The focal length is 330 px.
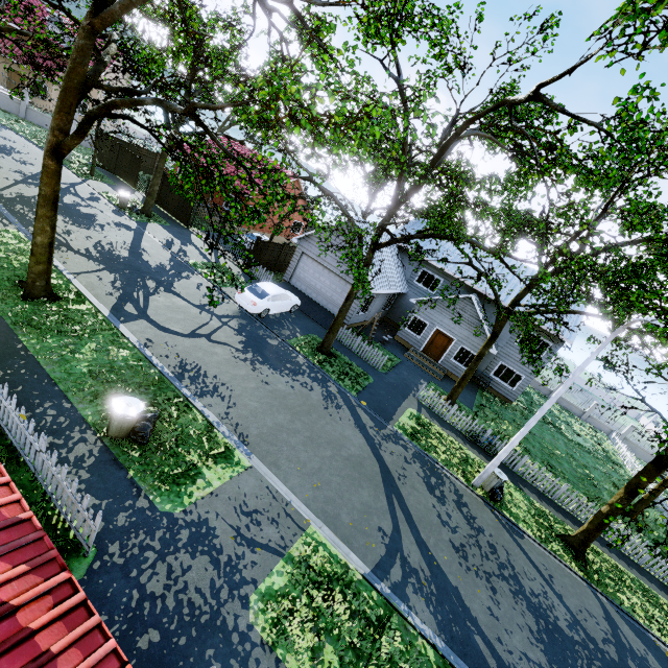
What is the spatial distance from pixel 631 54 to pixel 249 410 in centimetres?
1288

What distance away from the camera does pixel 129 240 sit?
18.9 m

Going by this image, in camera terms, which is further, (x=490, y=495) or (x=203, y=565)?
(x=490, y=495)

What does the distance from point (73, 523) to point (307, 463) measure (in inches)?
239

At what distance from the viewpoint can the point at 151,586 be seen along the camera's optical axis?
6.09m

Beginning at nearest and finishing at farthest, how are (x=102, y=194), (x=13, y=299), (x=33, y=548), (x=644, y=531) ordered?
(x=33, y=548)
(x=13, y=299)
(x=644, y=531)
(x=102, y=194)

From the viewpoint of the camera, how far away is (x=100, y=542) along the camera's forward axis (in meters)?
6.28

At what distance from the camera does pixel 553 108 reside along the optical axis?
840cm

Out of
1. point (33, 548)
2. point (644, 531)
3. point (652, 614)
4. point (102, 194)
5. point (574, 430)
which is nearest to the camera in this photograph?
point (33, 548)

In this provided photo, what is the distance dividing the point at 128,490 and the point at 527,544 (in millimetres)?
13711

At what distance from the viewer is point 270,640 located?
6250mm

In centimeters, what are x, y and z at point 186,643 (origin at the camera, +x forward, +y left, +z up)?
(565, 250, -524)

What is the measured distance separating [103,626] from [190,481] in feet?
19.1

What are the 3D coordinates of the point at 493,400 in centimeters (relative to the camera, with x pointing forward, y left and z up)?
(2491, -1187, -494)

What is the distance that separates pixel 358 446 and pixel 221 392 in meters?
5.46

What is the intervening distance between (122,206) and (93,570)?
2332 centimetres

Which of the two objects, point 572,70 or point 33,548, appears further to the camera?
point 572,70

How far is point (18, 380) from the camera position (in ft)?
27.1

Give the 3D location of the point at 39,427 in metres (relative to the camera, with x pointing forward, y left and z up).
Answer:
(7.54, 6.66, -2.11)

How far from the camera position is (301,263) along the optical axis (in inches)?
925

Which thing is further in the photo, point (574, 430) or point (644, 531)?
point (574, 430)

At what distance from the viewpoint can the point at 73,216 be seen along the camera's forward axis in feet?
59.1

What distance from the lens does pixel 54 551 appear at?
118 inches
